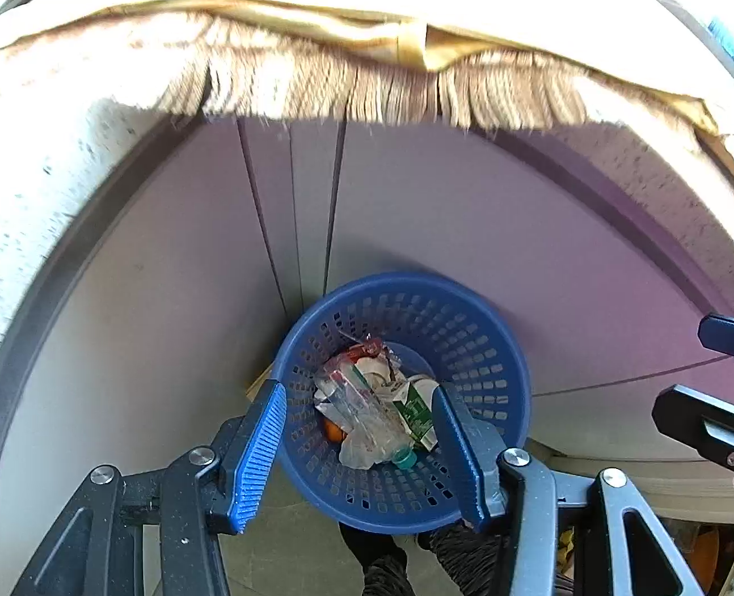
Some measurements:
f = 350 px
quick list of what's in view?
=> basket, trash, gripper, fringed cloth, pale panels, someone's feet
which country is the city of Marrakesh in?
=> Marrakesh is in Morocco.
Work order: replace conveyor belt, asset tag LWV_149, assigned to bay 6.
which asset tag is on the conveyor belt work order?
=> The asset tag is LWV_149.
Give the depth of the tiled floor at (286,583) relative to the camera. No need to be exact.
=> Somewhere near 64 centimetres.
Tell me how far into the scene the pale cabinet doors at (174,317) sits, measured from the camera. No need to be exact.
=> About 23 centimetres.
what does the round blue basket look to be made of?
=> perforated plastic
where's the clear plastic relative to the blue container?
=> The clear plastic is inside the blue container, along with other trash.
